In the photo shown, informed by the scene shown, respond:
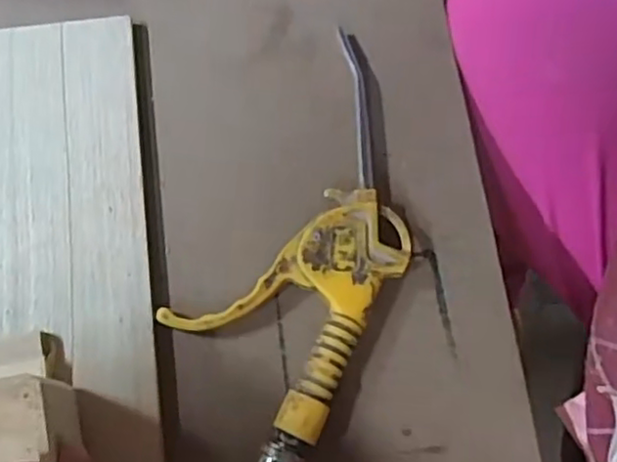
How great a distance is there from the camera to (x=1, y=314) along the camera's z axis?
0.315 metres

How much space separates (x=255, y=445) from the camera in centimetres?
31.2

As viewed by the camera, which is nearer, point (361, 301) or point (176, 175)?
point (361, 301)

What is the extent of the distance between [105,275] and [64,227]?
0.114 ft

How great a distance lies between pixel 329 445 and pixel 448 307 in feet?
0.301

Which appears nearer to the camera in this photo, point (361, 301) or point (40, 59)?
point (361, 301)

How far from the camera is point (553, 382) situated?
64.2 cm

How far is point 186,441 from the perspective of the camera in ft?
1.019

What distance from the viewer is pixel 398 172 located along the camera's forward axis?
0.359m

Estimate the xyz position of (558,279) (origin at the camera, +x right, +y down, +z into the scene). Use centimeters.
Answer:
(16.1, 3.2, 44.0)

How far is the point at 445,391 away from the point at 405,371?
0.83 inches

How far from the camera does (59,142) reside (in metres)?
0.342

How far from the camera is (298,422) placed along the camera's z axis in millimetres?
297

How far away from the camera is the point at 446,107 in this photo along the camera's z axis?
14.31 inches

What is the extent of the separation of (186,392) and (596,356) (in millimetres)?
182

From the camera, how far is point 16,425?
284 mm

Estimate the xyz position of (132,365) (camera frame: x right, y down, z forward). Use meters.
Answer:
(-0.085, 0.066, 0.312)

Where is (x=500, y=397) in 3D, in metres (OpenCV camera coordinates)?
(0.092, 0.081, 0.325)

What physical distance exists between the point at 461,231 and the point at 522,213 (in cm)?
9.1

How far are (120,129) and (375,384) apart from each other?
0.187 meters
